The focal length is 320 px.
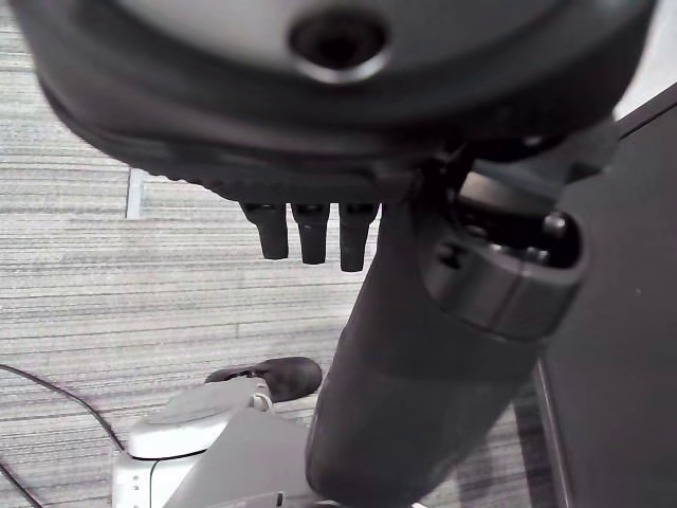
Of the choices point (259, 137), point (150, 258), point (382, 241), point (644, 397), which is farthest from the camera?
point (150, 258)

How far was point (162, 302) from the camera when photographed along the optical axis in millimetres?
594

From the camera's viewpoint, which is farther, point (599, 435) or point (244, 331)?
point (244, 331)

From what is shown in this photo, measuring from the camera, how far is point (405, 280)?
0.225 ft

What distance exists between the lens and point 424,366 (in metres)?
0.071

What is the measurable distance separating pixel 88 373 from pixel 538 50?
70.9cm

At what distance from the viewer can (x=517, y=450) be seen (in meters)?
0.685

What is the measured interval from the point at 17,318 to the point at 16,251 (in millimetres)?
120

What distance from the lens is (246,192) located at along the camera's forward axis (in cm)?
7.7

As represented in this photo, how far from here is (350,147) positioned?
52mm

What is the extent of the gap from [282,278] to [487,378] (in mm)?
612

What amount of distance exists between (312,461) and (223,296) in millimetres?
538

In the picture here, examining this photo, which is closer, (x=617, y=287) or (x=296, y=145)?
(x=296, y=145)

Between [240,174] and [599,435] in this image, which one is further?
[599,435]

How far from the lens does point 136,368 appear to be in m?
0.559

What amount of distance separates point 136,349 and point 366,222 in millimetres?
586

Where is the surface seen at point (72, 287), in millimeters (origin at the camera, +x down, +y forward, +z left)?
(41, 568, 476)

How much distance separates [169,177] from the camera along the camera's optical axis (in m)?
0.066

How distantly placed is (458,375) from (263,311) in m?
0.595

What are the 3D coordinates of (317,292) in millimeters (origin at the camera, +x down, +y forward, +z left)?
(59, 670, 46)

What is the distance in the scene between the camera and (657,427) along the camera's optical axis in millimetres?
294

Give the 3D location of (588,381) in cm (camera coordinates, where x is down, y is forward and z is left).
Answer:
(13.3, 36.3, -28.3)

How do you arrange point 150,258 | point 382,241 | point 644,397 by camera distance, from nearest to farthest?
point 382,241, point 644,397, point 150,258
